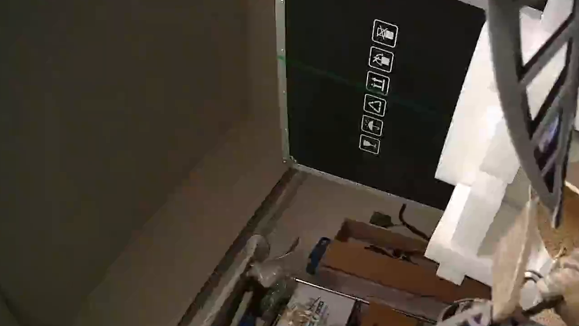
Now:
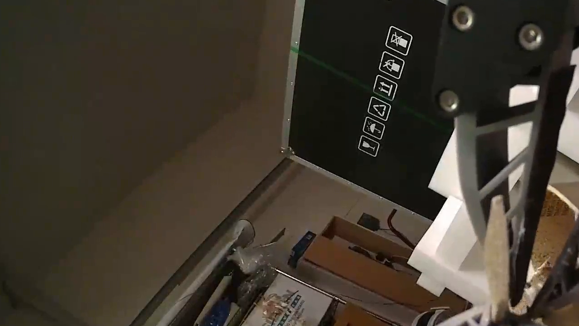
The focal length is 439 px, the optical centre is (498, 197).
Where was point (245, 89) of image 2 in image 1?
[240, 105]
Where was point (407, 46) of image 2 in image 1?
[394, 38]
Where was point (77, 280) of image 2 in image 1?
[100, 318]
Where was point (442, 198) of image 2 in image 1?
[449, 187]
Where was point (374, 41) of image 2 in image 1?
[360, 39]
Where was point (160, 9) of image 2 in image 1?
[143, 37]
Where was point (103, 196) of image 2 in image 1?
[114, 231]
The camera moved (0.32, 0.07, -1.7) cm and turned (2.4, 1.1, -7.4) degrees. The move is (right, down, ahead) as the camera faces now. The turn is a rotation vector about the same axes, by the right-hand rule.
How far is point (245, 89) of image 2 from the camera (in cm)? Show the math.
Same point in image 1: (240, 105)
Lens distortion: too large to triangulate
Depth by eye ~ 346.1 cm
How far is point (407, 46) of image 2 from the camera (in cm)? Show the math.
Same point in image 1: (394, 38)
Lens distortion: small
With the camera's turn undone = (394, 38) rotated by (-2.4, -1.1, 7.4) degrees = (407, 45)
Parallax in y = 45 - 46 = -1 px, too small to triangulate
Depth by eye ~ 125.4 cm
